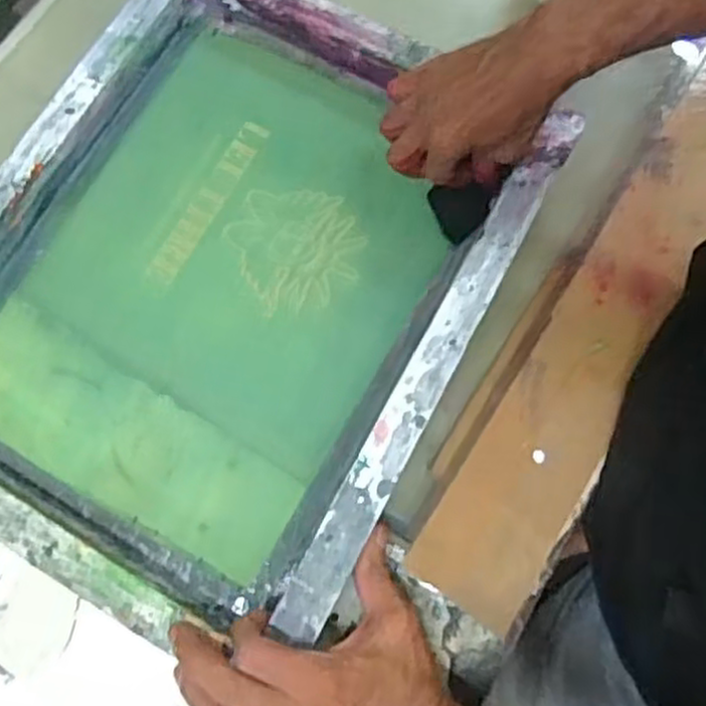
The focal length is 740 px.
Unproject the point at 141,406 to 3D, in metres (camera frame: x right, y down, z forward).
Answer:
(-0.149, 0.036, 0.521)

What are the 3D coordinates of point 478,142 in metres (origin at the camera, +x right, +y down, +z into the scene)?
(0.083, -0.141, 0.490)

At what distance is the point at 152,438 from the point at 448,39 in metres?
0.461

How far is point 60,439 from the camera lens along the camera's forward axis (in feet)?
1.685

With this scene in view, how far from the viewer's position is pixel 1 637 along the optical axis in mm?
486

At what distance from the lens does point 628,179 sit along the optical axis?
575 millimetres

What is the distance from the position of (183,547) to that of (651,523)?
295 millimetres

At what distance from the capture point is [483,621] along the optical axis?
504 mm

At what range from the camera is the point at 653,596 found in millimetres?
471

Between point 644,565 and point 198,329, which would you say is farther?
point 198,329

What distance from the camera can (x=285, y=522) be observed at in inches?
20.20

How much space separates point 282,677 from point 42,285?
316mm

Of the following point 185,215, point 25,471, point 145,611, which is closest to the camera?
point 145,611

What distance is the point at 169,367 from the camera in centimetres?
52.8

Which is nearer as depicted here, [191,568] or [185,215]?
[191,568]

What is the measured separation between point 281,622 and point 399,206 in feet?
0.988

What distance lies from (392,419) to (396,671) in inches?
5.66

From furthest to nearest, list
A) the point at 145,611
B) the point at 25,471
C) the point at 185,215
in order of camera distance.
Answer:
the point at 185,215, the point at 25,471, the point at 145,611

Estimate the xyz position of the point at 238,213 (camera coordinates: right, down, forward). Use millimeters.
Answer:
(-88, -107, 556)

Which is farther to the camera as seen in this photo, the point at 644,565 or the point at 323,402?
the point at 323,402

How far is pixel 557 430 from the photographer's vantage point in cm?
53.3

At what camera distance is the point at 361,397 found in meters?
0.533

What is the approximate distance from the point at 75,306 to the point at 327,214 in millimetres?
199
